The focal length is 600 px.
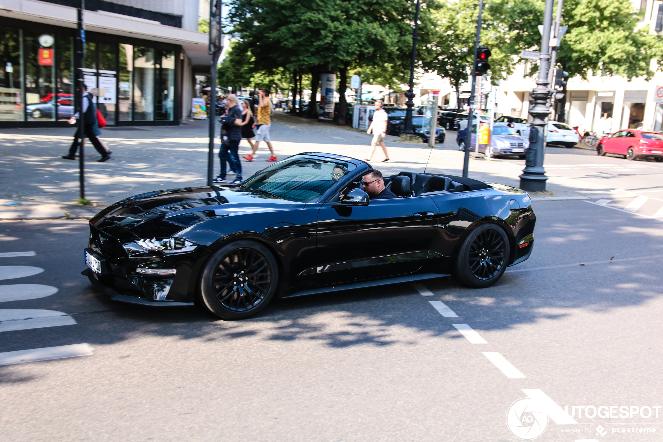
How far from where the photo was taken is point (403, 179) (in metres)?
6.24

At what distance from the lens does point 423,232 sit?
579 centimetres

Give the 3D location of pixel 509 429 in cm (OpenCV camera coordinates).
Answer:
(101, 118, 341)

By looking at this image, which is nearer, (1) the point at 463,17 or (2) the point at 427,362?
(2) the point at 427,362

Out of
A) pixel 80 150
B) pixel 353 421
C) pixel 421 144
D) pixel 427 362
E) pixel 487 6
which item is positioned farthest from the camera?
pixel 487 6

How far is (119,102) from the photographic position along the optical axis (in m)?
24.0

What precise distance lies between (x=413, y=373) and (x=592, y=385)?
1.21 metres

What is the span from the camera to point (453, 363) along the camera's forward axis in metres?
4.32

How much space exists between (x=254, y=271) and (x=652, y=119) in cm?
4558

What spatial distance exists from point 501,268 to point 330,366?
2.97m

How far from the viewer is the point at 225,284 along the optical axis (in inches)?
186

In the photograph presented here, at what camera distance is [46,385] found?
3590 mm

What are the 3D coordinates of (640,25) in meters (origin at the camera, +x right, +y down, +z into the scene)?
(22.24, -14.11, 43.34)

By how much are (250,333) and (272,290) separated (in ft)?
1.45

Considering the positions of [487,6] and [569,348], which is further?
[487,6]

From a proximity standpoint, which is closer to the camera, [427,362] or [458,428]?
[458,428]

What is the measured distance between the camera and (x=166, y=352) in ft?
13.8

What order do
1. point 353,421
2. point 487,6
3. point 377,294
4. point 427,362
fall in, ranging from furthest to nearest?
1. point 487,6
2. point 377,294
3. point 427,362
4. point 353,421

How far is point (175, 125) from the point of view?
27.5 metres

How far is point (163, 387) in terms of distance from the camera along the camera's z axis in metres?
3.69

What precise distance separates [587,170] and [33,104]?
64.6 feet

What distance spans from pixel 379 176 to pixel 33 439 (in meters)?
3.70

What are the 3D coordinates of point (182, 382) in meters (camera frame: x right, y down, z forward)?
(-0.93, 1.01, 3.77)
